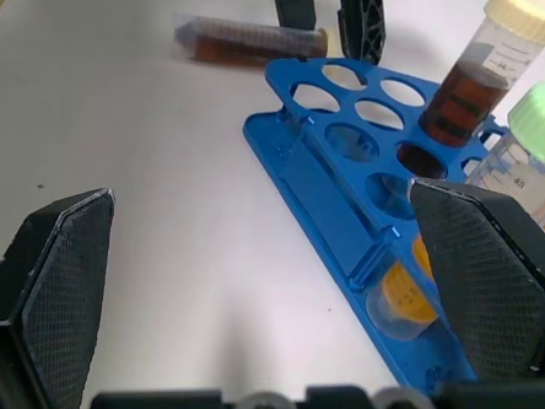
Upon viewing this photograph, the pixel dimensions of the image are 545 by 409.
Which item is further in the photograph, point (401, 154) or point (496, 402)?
point (401, 154)

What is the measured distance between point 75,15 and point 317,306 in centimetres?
24.2

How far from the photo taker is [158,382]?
171 millimetres

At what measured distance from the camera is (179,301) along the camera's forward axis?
0.196 meters

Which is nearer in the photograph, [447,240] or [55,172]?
[447,240]

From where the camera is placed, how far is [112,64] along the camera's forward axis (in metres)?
0.283

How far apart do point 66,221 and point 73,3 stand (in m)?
0.294

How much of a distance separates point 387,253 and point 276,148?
0.097 m

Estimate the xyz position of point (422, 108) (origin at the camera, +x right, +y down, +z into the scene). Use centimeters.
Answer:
(8.2, -5.3, 27.5)

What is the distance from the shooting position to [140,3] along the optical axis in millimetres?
337

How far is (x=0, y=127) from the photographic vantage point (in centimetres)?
22.6

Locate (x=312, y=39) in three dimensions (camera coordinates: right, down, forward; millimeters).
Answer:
(26, -110, 326)

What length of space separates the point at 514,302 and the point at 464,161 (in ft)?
0.640

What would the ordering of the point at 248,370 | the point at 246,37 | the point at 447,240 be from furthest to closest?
1. the point at 246,37
2. the point at 248,370
3. the point at 447,240

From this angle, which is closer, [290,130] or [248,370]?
[248,370]

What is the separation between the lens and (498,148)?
16.6cm

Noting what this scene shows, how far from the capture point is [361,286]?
221 mm

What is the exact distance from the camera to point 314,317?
0.214 meters

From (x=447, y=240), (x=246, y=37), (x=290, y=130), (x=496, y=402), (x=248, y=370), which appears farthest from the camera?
(x=246, y=37)

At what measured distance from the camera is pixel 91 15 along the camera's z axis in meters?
0.310

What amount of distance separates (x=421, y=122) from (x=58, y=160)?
7.30 inches

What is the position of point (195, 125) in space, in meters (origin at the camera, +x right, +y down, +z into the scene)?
(-0.043, -0.045, 0.270)

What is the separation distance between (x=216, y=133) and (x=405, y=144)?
0.330 ft
